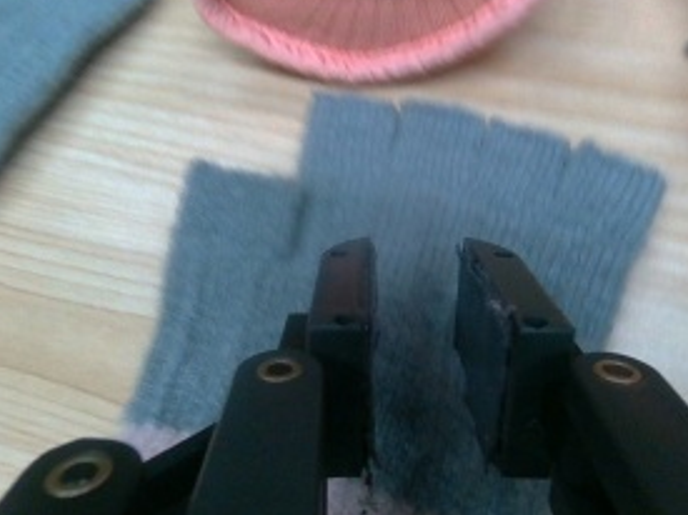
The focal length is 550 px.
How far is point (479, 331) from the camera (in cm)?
8.9
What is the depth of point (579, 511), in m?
0.067
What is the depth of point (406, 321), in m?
0.116
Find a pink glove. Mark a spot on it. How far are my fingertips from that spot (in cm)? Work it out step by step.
Where the fingertips would meet: pixel (404, 293), depth ≈ 11.2 cm
Pink glove: pixel (349, 21), depth ≈ 15.7 cm
Forward = object depth − fingertip depth = 15.7 − 11.2 = 4.5 cm
Right of the fingertips ≈ -1.3 cm
Down from the fingertips ≈ -7.6 cm
Straight-line distance = √(forward² + right² + down²) = √(4.5² + (-1.3)² + (-7.6)²) = 8.9 cm
